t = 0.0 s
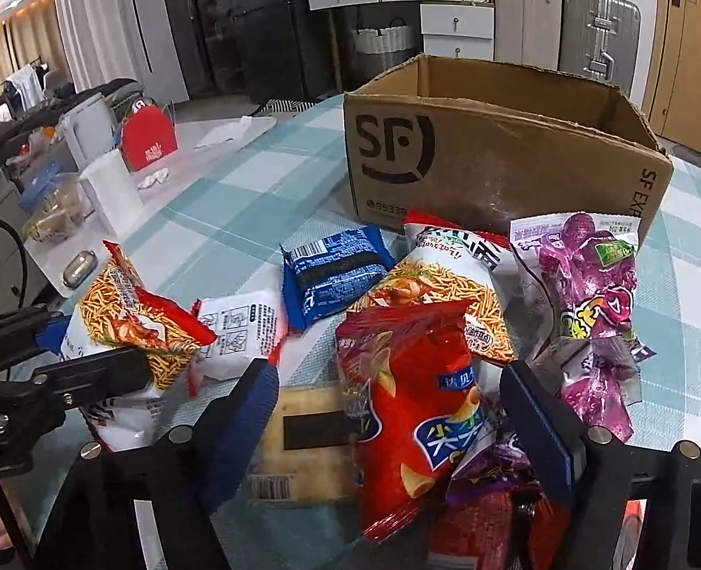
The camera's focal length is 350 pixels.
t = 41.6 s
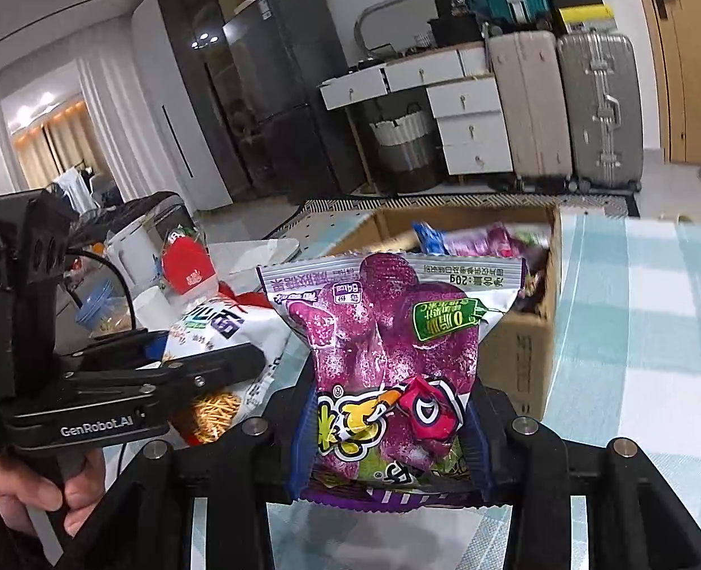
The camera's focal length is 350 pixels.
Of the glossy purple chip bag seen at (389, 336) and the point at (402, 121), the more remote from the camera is the point at (402, 121).
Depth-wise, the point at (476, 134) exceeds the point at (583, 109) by 0.398 meters.
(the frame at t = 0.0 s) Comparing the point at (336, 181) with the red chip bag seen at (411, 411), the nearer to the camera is the red chip bag seen at (411, 411).
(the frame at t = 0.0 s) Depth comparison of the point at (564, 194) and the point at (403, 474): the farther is the point at (564, 194).
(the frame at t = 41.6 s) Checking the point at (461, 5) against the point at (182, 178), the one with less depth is the point at (461, 5).
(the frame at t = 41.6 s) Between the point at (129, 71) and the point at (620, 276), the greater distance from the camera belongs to the point at (129, 71).
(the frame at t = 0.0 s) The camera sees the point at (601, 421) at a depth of 0.099 meters.
